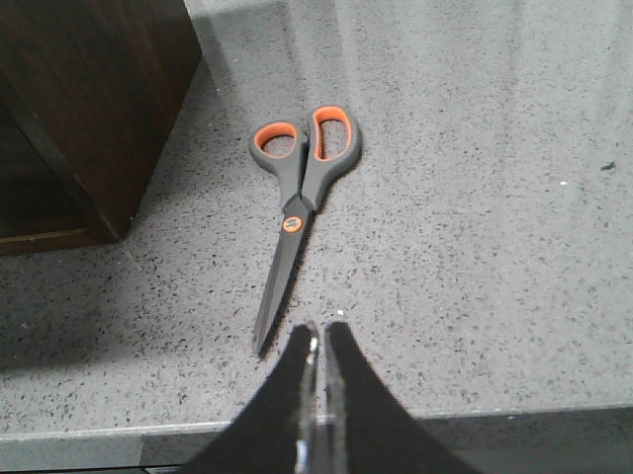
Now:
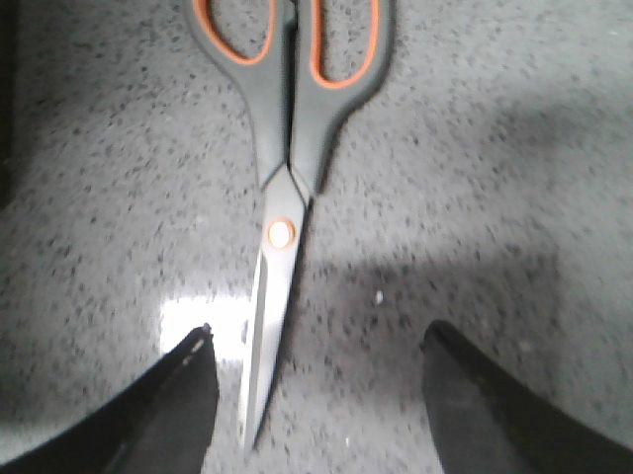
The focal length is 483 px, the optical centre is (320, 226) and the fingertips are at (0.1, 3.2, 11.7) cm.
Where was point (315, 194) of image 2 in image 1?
[316, 209]
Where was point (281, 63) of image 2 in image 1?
[299, 155]
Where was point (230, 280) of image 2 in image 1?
[258, 261]
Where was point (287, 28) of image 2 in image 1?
[303, 145]
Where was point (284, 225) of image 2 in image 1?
[295, 219]
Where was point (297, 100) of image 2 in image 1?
[307, 168]
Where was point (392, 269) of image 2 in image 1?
[366, 244]
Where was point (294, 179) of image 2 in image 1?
[303, 202]
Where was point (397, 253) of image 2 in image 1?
[368, 236]
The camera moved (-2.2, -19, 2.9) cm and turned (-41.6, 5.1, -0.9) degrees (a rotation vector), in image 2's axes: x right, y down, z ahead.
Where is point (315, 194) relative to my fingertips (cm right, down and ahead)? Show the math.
Match in image 1: (316, 209)
Lens distortion: small
Without the rotation = (316, 209) rotated by (41.6, -5.1, 0.9) degrees = (265, -237)
Disparity in y = -237 - 194 = -431 px
Pixels from centre = -237 - 226 = -463 px
Depth = (focal length × move down - pixels from centre × move ahead) / disparity = (483 × (-19) - (-463) × 2.9) / (-431) = (-9177 - (-1342.7)) / (-431) = -7834.3 / (-431) = 18.2 cm
Right of the camera = (x - centre x) × depth / focal length = (315 - 320) × 18.2 / 483 = -0.2 cm
Down from the camera = (y - centre y) × depth / focal length = (194 - 226) × 18.2 / 483 = -1.2 cm
Offset = (right, down, depth) - fingertips = (-0.2, -1.2, 18.2) - (0.1, 3.2, 11.7) = (-0.3, -4.4, 6.5) cm
If I closed now, would that point be between the fingertips? no
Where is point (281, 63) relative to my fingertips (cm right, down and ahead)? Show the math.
Match in image 1: (299, 155)
Lens distortion: small
Without the rotation = (299, 155) rotated by (41.6, -5.1, 0.9) degrees = (236, -355)
Disparity in y = -355 - 63 = -418 px
Pixels from centre = -355 - 226 = -581 px
Depth = (focal length × move down - pixels from centre × move ahead) / disparity = (483 × (-19) - (-581) × 2.9) / (-418) = (-9177 - (-1684.9)) / (-418) = -7492.1 / (-418) = 17.9 cm
Right of the camera = (x - centre x) × depth / focal length = (281 - 320) × 17.9 / 483 = -1.4 cm
Down from the camera = (y - centre y) × depth / focal length = (63 - 226) × 17.9 / 483 = -6.0 cm
Offset = (right, down, depth) - fingertips = (-1.4, -6.0, 17.9) - (0.1, 3.2, 11.7) = (-1.5, -9.2, 6.2) cm
If I closed now, would that point be between the fingertips? no
